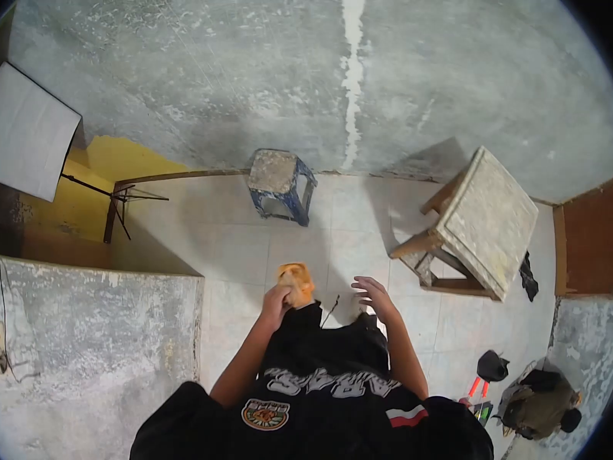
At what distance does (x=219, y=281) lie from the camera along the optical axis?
58.71 inches

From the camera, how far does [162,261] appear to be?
160.4 centimetres

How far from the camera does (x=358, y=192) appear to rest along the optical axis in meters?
1.558

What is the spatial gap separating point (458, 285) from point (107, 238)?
2.688 meters

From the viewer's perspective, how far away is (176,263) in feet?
5.194

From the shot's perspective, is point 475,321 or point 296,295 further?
point 475,321

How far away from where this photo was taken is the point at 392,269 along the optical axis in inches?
55.47

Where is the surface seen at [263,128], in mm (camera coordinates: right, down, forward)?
(-205, -507, 1087)

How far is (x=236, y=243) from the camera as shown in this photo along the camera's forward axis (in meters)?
1.554

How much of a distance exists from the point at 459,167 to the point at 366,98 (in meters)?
0.798

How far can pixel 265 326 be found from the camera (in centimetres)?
54.9

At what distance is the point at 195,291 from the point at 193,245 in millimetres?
356

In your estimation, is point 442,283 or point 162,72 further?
point 442,283

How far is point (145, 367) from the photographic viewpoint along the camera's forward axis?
2.800 ft

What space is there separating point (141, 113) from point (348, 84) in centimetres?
95.6

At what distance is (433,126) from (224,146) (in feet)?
3.701

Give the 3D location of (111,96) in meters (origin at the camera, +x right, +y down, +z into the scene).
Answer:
(-0.864, -0.630, 0.658)

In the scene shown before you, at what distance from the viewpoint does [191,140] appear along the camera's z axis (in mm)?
1159

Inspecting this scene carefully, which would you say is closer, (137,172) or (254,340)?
(254,340)

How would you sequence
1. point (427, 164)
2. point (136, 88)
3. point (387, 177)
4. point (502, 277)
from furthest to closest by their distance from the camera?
point (387, 177) > point (427, 164) > point (136, 88) > point (502, 277)

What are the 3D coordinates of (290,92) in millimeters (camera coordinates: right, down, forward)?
(-52, -540, 816)

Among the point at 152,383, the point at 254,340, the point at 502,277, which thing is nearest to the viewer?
the point at 254,340

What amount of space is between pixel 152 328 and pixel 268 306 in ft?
2.825
